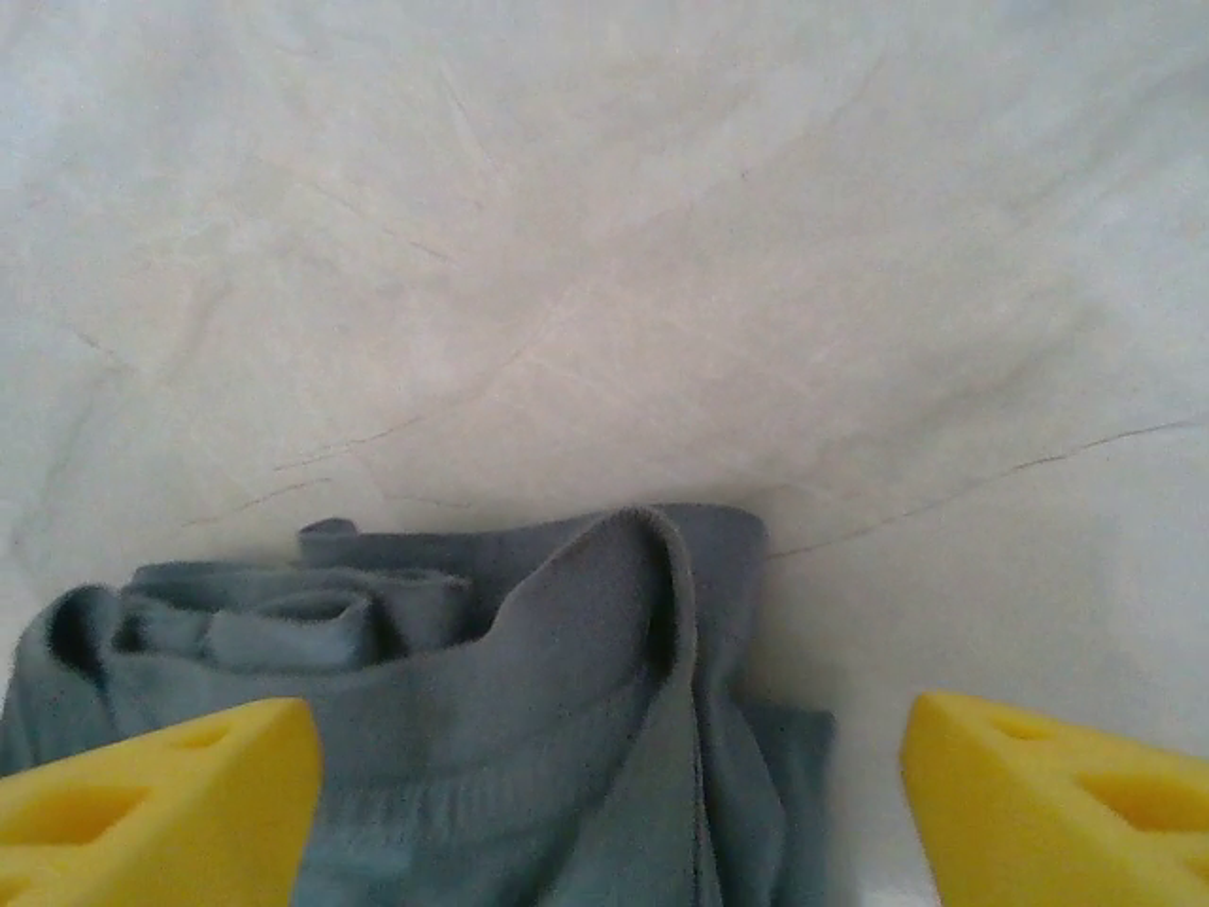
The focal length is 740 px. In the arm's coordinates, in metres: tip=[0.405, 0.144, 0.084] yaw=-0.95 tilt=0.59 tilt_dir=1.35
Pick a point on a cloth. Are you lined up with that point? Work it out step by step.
Cloth: pixel (539, 737)
Spot straight below the gripper: (704, 647)
Gap right in the image ≈ -0.024 m
Gap up in the image ≈ -0.013 m
Image right, in the arm's axes = (cos(yaw), sin(yaw)) = (cos(-0.95), sin(-0.95)) = (0.582, -0.813)
Image up, in the arm's axes = (-sin(yaw), cos(yaw)) = (0.813, 0.582)
Move = gap right * image right + gap up * image up = -0.024 * (0.582, -0.813) + (-0.013) * (0.813, 0.582) = (-0.025, 0.012) m
Goal = tip + move = (0.405, 0.144) + (-0.025, 0.012) = (0.380, 0.156) m
Distance to move = sqrt((-0.025)^2 + 0.012^2) = 0.028 m
Lined up (within 0.02 m)? 0.028 >= 0.02, so no
